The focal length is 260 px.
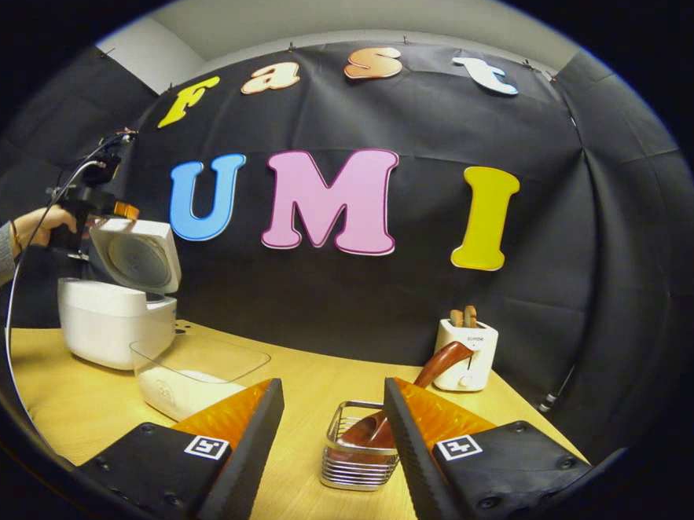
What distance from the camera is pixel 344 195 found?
63.6 cm

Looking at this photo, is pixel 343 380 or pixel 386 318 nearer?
pixel 343 380

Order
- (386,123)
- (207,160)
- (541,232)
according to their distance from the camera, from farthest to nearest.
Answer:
(207,160) > (386,123) > (541,232)

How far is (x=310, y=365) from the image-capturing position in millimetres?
617

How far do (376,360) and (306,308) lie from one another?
268 mm

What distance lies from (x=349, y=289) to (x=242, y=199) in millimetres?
431

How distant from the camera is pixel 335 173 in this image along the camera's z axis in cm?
63.9

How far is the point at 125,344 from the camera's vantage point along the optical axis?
1.015ft

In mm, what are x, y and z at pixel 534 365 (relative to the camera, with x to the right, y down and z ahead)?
(555, 334, 523)

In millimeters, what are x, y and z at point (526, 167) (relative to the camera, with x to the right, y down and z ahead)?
(504, -298, 531)

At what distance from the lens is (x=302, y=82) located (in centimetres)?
66.7

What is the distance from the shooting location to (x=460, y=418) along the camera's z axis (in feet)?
0.28

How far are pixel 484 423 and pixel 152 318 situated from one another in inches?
21.43

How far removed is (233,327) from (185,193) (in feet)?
1.78

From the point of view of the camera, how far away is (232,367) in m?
0.41

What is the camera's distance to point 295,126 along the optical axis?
2.171 ft

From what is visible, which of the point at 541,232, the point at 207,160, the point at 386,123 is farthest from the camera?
the point at 207,160

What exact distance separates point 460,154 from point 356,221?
35.7cm

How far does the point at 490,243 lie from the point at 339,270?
1.344ft

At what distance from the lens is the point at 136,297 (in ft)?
1.11

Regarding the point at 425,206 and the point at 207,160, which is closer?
the point at 425,206

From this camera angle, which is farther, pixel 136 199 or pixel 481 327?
pixel 136 199

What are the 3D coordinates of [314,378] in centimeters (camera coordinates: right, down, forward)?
(-7.4, 31.9, 53.8)
